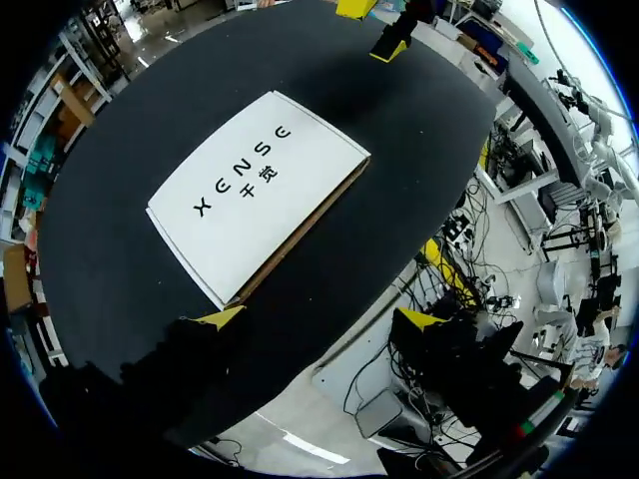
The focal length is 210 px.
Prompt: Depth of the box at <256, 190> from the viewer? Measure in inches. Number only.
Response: 7.0

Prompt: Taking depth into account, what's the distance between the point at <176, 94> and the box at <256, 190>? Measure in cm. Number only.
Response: 28.1

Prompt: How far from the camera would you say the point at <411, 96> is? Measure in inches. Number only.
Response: 10.6

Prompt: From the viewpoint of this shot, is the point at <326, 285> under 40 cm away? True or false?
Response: true

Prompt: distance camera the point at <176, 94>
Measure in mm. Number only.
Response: 235

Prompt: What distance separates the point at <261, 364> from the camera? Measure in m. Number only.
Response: 0.187

